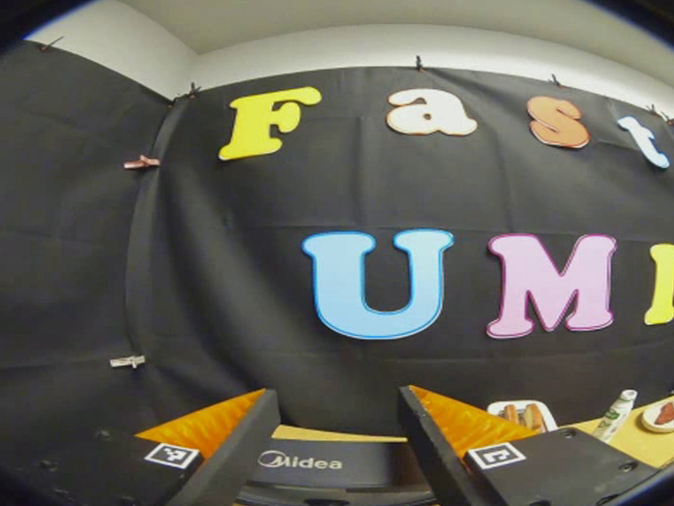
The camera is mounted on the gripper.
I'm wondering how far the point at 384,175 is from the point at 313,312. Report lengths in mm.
419 mm.

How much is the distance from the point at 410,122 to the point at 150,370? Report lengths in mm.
1137 mm.

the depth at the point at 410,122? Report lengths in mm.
725 mm.

